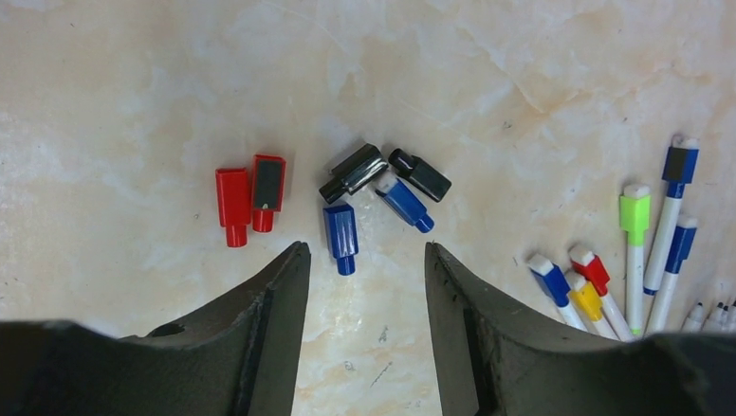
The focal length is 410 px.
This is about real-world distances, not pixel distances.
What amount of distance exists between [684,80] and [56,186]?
34.7 cm

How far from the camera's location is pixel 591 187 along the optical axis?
25.3 centimetres

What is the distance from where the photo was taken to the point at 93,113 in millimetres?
158

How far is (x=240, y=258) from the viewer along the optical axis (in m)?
0.192

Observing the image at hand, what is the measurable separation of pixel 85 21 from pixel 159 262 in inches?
3.92

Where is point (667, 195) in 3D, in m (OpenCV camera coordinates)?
(0.200, -0.008, 0.272)

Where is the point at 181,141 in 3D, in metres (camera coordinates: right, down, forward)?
(-0.079, -0.028, 0.171)

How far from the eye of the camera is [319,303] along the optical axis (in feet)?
0.694

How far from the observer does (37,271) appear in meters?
0.165

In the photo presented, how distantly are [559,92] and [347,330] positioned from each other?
0.176m

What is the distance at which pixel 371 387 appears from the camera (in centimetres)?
23.6

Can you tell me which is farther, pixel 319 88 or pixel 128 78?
pixel 319 88

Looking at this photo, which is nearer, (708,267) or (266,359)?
(266,359)

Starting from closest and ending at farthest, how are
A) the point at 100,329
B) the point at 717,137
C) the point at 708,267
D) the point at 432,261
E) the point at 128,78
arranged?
the point at 432,261 < the point at 128,78 < the point at 100,329 < the point at 717,137 < the point at 708,267

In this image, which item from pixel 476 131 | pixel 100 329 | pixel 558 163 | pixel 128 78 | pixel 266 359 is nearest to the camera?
pixel 266 359

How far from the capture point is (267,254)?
0.196 m

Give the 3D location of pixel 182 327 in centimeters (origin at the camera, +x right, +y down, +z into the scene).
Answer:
(-3.4, 2.2, 7.4)

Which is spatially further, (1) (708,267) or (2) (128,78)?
(1) (708,267)

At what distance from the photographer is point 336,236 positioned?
0.635 feet

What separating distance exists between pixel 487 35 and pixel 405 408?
0.711 feet

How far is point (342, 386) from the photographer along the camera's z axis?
229 mm

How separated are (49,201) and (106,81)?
0.174ft

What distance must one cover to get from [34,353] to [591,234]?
288 mm
